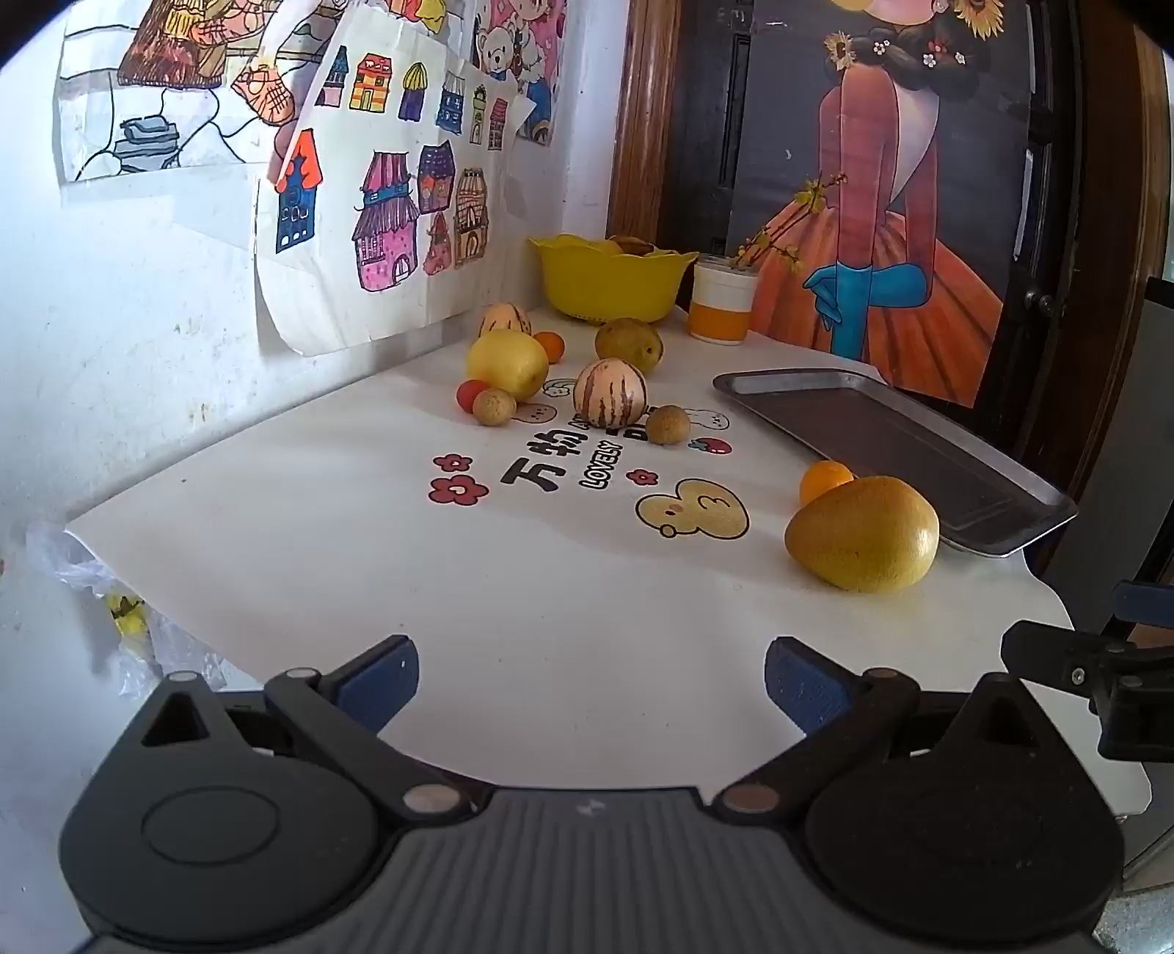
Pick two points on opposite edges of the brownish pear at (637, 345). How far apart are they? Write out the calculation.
True span ≈ 6.2 cm
Edge pixels: (597, 331), (662, 355)
Span in the image = √((662 − 597)² + (355 − 331)²) = 69 px
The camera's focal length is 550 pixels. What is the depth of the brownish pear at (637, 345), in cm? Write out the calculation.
Depth = focal length × true span / span in the image = 550 × 6.2 / 69 = 49.4 cm
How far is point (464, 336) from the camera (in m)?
0.544
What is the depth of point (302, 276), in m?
0.291
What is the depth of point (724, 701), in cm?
17.4
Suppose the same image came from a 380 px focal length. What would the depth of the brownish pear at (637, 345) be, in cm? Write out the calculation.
Depth = focal length × true span / span in the image = 380 × 6.2 / 69 = 34.1 cm
